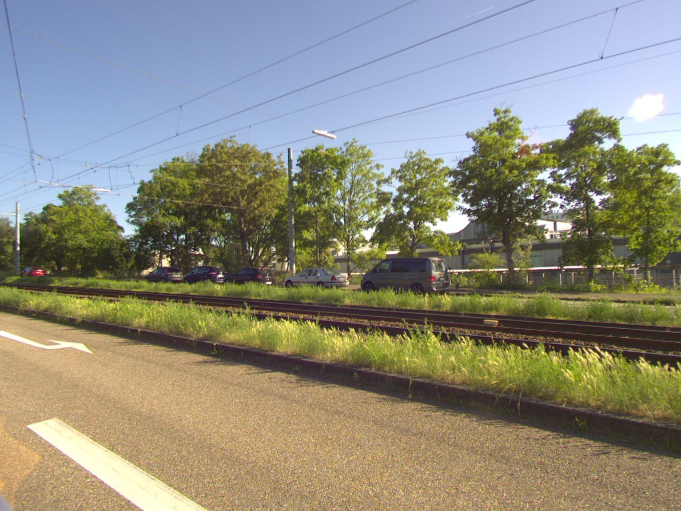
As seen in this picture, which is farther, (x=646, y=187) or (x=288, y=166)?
(x=288, y=166)

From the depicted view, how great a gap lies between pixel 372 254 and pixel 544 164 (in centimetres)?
1872

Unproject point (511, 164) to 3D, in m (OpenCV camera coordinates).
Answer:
(8.89, -4.59, 23.40)

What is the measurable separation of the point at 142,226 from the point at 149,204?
19.8 feet

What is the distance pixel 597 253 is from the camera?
23.9 meters

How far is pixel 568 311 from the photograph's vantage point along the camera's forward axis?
38.8 feet

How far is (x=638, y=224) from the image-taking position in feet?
81.0

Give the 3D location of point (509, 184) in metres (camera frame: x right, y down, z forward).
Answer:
(8.71, -3.58, 23.32)

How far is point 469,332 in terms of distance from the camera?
9273 millimetres

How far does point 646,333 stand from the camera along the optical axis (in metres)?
9.42

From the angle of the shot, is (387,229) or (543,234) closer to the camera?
(543,234)

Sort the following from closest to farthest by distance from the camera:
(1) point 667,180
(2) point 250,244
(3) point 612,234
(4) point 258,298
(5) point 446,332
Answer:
1. (5) point 446,332
2. (4) point 258,298
3. (1) point 667,180
4. (3) point 612,234
5. (2) point 250,244

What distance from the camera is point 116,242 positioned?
61502 millimetres

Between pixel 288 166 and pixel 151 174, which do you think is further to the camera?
pixel 151 174

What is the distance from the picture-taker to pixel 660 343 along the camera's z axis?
807 cm

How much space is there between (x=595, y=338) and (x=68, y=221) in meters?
66.6

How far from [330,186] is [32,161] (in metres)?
19.0

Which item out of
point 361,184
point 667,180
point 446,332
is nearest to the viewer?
point 446,332

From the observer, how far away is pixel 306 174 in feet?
114

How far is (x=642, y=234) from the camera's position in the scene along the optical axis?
78.1ft

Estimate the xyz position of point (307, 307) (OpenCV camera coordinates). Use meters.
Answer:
(-1.17, 1.77, 15.48)

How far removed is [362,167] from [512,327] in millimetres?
33249

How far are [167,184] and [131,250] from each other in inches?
763
